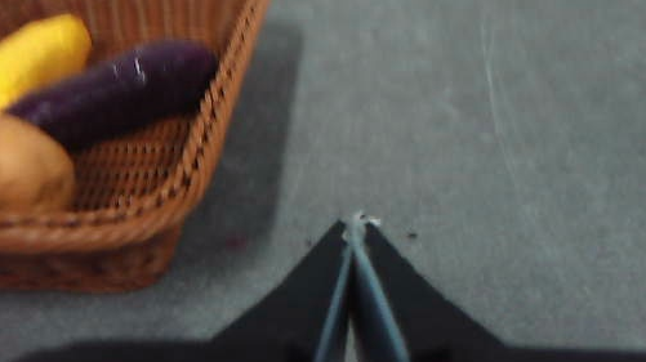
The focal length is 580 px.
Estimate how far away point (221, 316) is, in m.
0.253
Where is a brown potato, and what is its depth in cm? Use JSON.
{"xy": [1, 164], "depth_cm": 24.2}
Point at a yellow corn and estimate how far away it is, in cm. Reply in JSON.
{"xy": [49, 48], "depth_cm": 36.2}
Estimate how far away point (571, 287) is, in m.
0.268
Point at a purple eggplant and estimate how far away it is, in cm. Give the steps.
Location: (159, 80)
Edges: (103, 62), (127, 130)
Apparent span = √((127 − 103)² + (130 − 62)²) = 72 px
Real span ≈ 4.0 cm
Distance from the camera = focal length × real span / apparent span = 580 × 4.0 / 72 = 32.2 cm
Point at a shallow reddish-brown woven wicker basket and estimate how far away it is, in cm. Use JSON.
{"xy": [141, 181], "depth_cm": 30.9}
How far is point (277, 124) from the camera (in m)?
0.374
